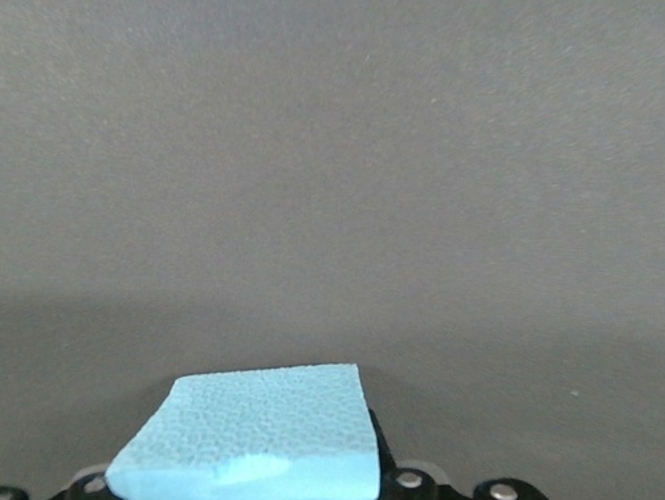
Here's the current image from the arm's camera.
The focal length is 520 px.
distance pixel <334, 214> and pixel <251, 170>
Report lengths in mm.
29
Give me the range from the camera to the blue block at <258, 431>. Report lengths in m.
0.120
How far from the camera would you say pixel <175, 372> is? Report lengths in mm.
165
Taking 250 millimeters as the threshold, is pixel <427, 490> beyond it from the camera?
no
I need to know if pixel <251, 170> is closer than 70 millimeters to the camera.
no
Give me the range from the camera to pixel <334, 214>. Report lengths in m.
0.162
